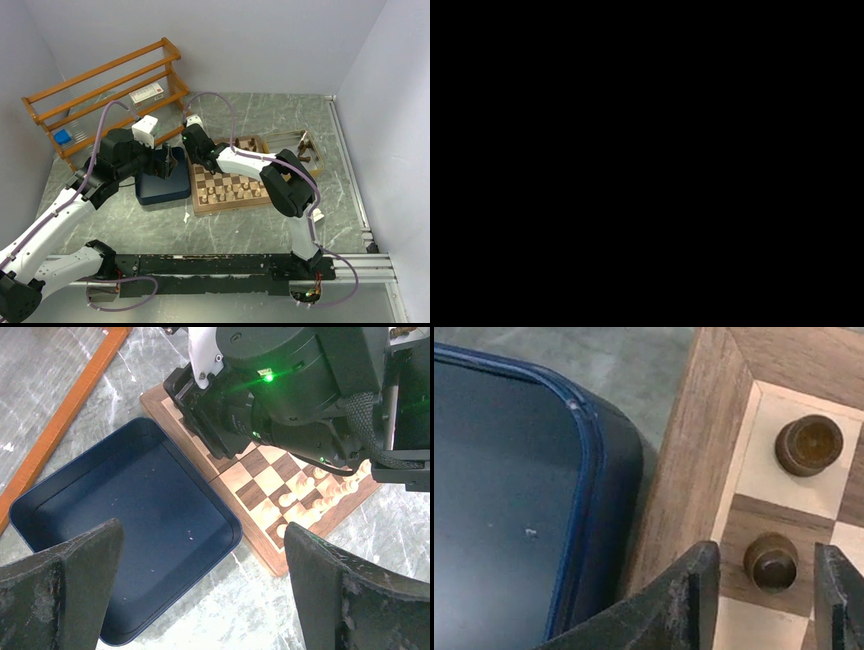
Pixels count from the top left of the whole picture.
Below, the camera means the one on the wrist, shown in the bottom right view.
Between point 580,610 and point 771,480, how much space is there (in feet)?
0.20

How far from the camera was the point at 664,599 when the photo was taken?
0.358 ft

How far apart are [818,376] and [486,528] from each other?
0.383 feet

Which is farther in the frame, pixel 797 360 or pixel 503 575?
pixel 503 575

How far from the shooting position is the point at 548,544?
0.20 metres

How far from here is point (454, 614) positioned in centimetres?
20.5

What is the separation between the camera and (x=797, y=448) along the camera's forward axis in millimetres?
134

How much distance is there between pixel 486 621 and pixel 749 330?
0.410 ft

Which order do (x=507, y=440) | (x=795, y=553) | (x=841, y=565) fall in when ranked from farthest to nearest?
(x=507, y=440), (x=795, y=553), (x=841, y=565)

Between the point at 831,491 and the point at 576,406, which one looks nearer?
the point at 576,406

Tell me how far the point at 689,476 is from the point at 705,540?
0.75 inches

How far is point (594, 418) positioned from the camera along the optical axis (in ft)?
0.47

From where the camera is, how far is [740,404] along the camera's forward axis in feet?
0.54

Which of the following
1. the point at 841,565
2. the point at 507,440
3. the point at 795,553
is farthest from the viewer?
the point at 507,440

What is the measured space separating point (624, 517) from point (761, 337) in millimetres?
65

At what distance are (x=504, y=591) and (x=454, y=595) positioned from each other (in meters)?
0.02

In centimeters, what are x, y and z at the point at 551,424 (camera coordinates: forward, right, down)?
(19.8, -3.0, -2.1)

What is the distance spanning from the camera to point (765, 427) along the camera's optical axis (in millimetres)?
165

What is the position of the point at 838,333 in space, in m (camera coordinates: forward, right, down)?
(0.161, 0.055, -0.046)

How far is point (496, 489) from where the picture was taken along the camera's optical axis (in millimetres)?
202

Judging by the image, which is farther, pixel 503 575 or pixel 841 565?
pixel 503 575

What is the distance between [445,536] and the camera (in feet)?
0.67

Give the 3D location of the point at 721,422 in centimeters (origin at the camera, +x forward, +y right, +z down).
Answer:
(16.7, 2.1, -1.9)
